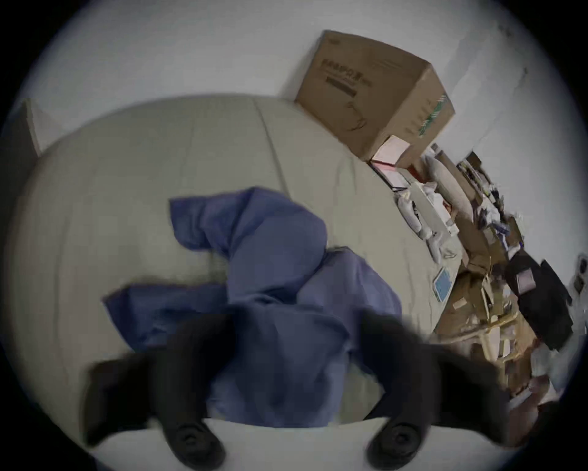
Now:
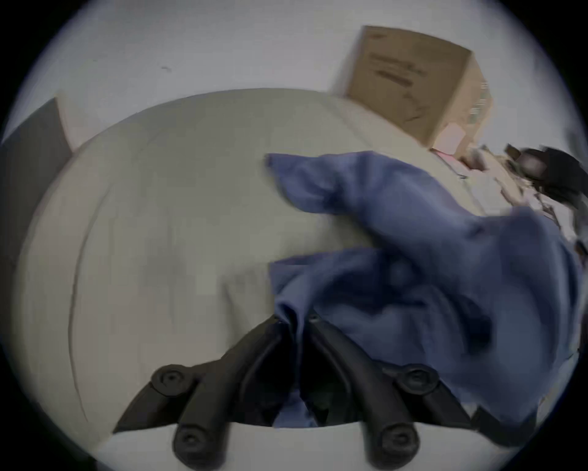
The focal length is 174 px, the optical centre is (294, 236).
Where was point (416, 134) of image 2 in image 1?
[353, 146]
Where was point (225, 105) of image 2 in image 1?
[163, 116]
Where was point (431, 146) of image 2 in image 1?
[369, 157]
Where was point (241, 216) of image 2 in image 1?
[140, 252]
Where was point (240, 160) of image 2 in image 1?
[150, 195]
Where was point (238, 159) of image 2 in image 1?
[148, 194]
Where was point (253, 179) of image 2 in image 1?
[153, 216]
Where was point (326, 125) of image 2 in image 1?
[245, 143]
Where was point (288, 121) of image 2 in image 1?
[208, 142]
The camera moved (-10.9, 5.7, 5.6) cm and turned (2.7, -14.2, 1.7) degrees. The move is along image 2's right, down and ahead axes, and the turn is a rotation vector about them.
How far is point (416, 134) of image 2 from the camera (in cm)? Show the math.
Same point in image 1: (353, 146)
Lens distortion: too large to triangulate
Depth ≈ 49.9 cm
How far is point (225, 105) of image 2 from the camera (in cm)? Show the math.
Same point in image 1: (163, 116)
Lens distortion: too large to triangulate
Depth ≈ 41.9 cm
